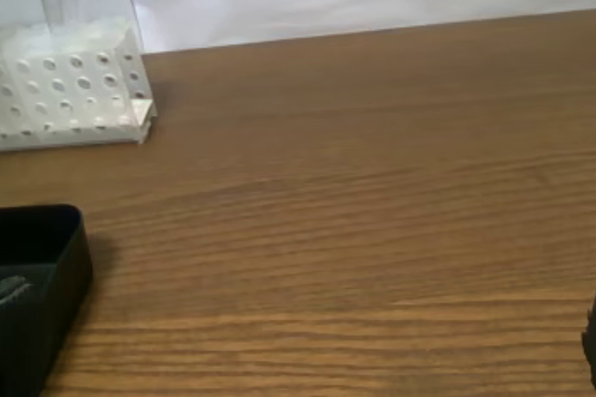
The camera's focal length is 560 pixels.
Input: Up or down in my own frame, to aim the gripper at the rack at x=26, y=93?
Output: The gripper should go down.
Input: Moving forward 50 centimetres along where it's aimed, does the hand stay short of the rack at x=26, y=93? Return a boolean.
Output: false
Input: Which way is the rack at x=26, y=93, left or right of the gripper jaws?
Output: Left, that's it.
